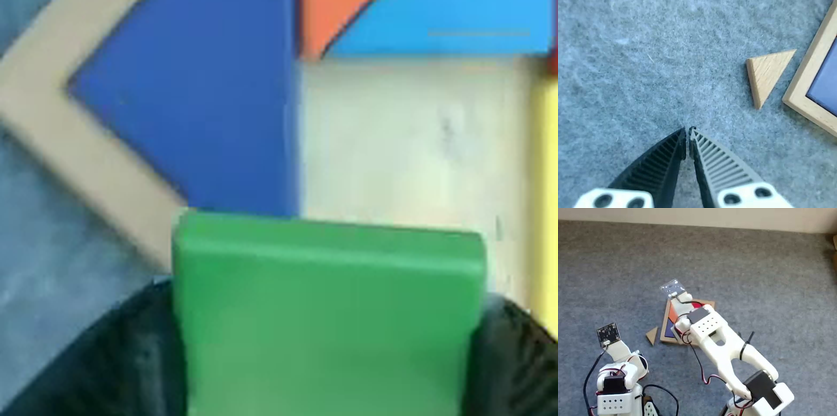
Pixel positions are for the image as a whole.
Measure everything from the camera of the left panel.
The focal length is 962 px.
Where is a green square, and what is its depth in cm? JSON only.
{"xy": [326, 363], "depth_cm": 12.0}
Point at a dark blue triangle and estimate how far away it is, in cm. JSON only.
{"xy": [201, 67], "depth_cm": 14.4}
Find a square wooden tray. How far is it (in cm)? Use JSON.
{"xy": [131, 165], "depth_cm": 14.7}
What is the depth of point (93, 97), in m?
0.145
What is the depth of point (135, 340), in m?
0.112
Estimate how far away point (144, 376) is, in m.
0.111
